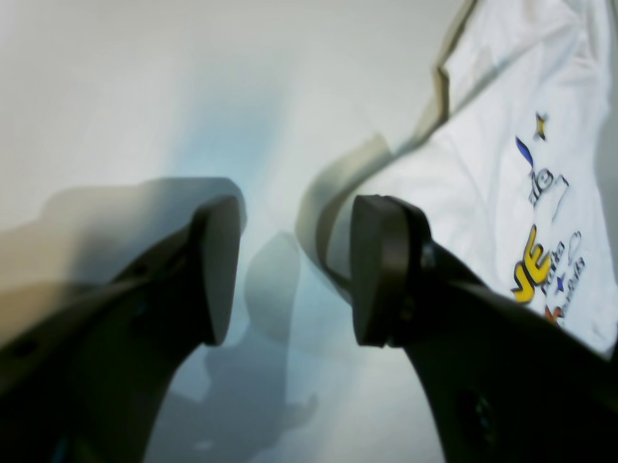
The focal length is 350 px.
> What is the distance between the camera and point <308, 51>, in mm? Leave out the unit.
166
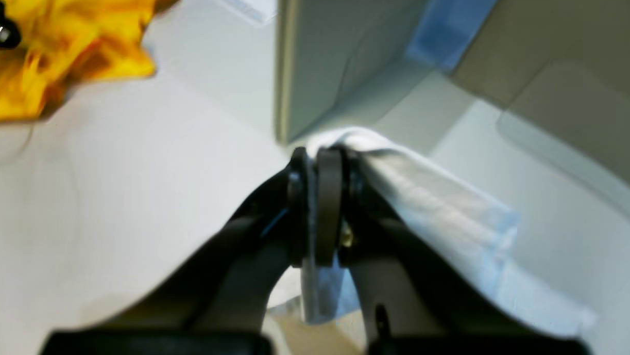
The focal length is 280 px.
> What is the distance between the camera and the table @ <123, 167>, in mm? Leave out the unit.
320
